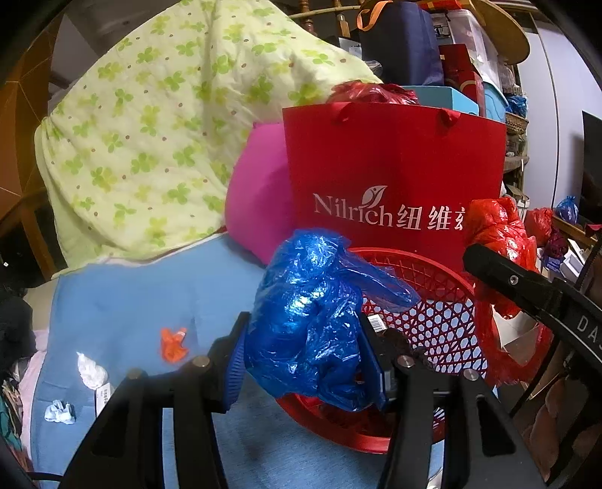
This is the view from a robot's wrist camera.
Question: Tell me how far into the scene the surface at (326,211) sits, measured from the camera.
Answer: 351 mm

Question: Depth to the surface at (401,245), please.
Answer: 320 mm

Question: Please estimate how far the surface at (309,59) lies from the surface at (401,290).
Answer: 685 mm

Question: How far is the surface at (183,240) located from the surface at (281,345)?
Answer: 793 mm

Question: Does the surface at (309,59) fall at a range of less than 250 mm from the camera?
Answer: no

